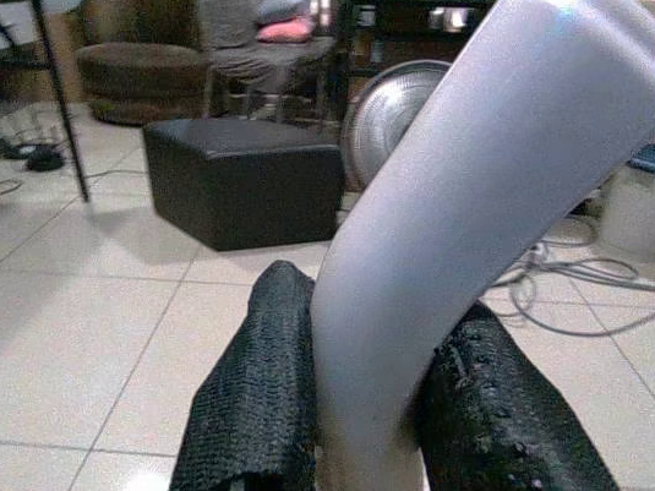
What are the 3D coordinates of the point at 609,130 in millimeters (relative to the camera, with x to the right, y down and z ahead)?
(34, -14, 61)

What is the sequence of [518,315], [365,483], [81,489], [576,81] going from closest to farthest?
1. [576,81]
2. [365,483]
3. [81,489]
4. [518,315]

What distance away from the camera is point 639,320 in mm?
1138

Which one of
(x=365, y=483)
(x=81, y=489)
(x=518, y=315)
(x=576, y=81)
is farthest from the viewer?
(x=518, y=315)

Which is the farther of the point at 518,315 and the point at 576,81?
the point at 518,315

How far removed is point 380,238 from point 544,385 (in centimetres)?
2.8

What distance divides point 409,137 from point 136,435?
36.03 inches

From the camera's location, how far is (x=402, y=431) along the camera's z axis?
76 millimetres

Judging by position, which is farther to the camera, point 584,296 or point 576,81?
point 584,296

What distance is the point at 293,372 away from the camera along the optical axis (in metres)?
0.06

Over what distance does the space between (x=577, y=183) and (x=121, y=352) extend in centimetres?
107.4

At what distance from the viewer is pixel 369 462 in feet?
0.25

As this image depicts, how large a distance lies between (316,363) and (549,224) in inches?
1.50

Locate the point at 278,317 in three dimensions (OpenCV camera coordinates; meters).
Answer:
(-0.007, 0.011, 0.072)

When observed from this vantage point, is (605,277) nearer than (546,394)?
No

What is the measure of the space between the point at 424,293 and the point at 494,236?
0.038 feet

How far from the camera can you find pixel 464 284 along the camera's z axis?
0.218 ft

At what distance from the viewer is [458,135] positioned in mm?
63

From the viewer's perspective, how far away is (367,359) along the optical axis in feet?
0.23

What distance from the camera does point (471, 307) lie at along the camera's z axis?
73 mm

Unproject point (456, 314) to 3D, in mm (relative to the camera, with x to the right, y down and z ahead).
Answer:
(18, 9, 68)

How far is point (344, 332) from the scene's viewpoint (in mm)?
70
